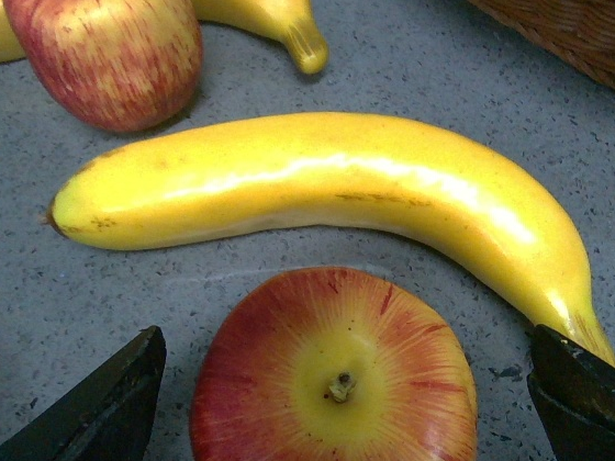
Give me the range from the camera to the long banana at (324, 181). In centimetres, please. 14.7cm
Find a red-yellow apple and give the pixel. (333, 388)
